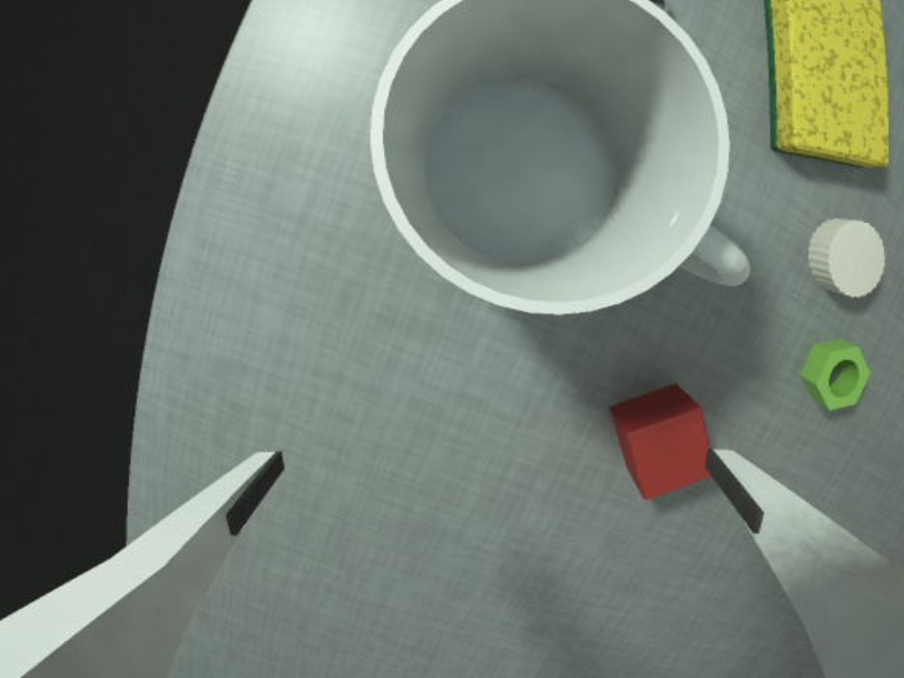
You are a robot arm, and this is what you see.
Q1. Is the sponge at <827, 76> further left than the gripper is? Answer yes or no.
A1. no

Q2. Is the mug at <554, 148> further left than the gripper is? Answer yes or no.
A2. no

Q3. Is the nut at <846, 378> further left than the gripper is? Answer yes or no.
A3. no

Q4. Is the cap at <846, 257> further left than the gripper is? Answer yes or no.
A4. no

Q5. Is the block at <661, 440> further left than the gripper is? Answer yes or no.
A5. no

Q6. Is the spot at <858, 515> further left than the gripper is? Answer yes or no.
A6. no

